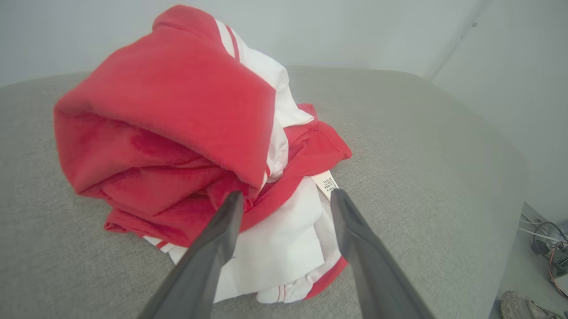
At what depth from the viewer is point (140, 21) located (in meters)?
0.372

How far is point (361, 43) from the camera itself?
1.975 ft

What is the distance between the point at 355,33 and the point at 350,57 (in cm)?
6.0

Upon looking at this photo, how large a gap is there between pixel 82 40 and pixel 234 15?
0.910 ft

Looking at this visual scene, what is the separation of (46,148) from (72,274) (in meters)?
0.104

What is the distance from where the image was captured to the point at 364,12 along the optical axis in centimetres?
56.6

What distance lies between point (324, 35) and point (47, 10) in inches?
21.77

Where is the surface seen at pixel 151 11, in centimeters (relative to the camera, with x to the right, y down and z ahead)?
(-23.2, -29.0, 36.9)

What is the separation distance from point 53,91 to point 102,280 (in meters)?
0.195

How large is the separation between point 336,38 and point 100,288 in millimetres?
680

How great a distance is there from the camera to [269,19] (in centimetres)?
49.0

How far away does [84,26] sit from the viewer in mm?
336

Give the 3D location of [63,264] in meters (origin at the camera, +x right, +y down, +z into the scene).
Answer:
(-0.124, 0.049, 0.117)

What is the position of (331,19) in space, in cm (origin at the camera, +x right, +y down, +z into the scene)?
(12.7, -41.6, 56.8)

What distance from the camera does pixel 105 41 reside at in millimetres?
368

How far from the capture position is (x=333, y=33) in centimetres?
57.4

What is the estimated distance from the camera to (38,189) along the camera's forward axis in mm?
136

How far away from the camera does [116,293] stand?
0.117 metres
